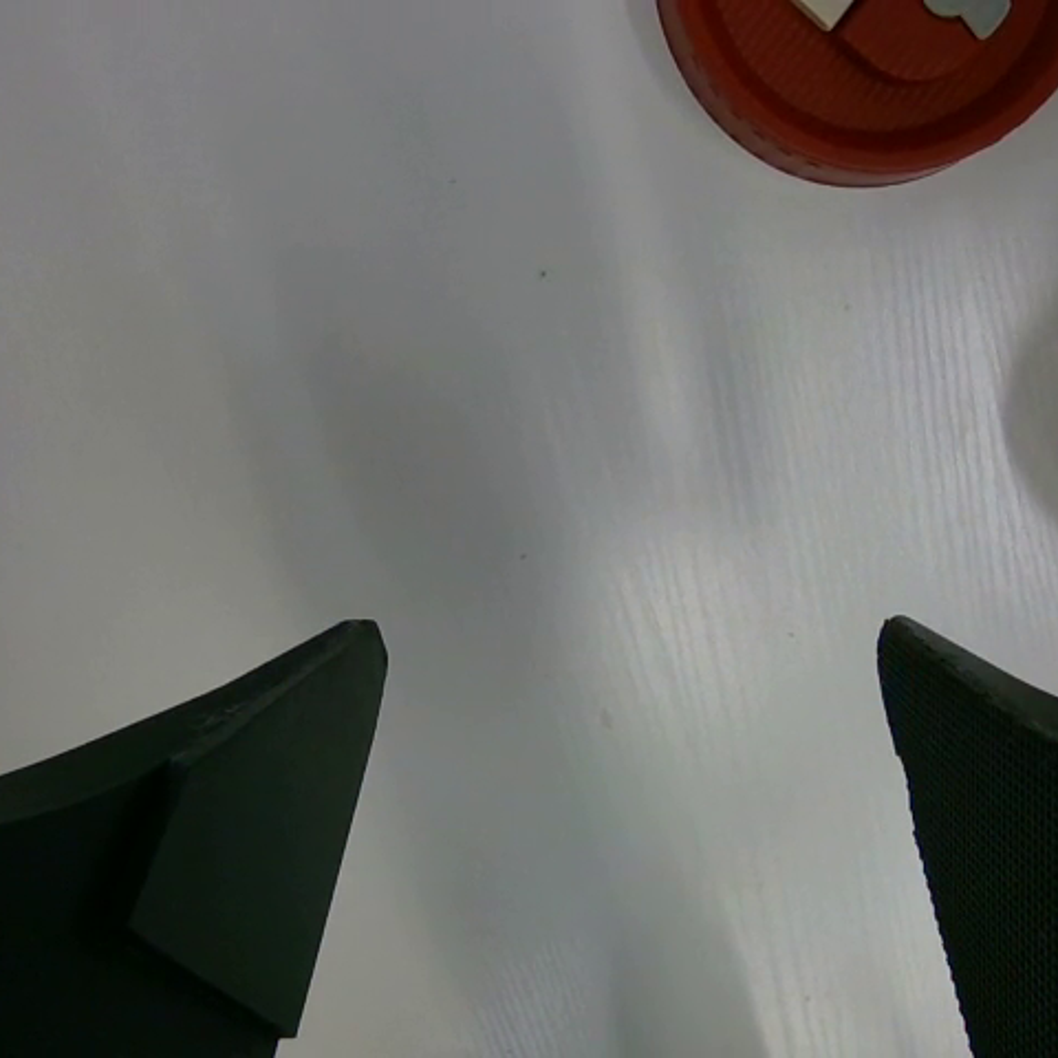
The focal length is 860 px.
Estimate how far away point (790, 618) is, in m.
0.263
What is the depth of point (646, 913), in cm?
28.5
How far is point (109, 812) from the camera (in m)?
0.074
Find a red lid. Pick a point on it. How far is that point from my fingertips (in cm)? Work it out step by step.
Where the fingertips would meet: at (622, 641), depth ≈ 14.9 cm
Red lid: at (887, 98), depth ≈ 21.9 cm
Ahead = object depth - fingertip depth = 21.9 - 14.9 = 7.0 cm
Right of the fingertips ≈ 6.8 cm
Down from the fingertips ≈ -13.0 cm
Distance = √(ahead² + right² + down²) = √(7.0² + 6.8² + (-13.0)²) = 16.3 cm
